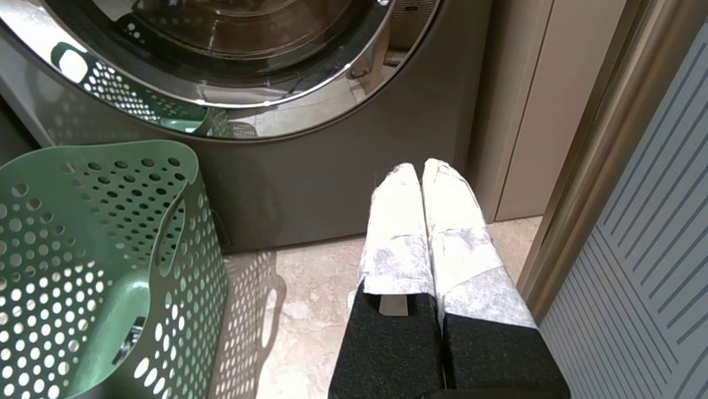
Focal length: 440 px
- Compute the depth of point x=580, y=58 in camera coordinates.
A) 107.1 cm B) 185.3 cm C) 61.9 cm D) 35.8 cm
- C)
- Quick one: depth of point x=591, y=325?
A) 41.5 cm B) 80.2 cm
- A)
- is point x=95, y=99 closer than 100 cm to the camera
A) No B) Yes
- B)
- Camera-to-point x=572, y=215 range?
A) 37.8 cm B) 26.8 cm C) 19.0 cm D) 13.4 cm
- A)
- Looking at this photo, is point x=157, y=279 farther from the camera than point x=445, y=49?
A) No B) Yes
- A)
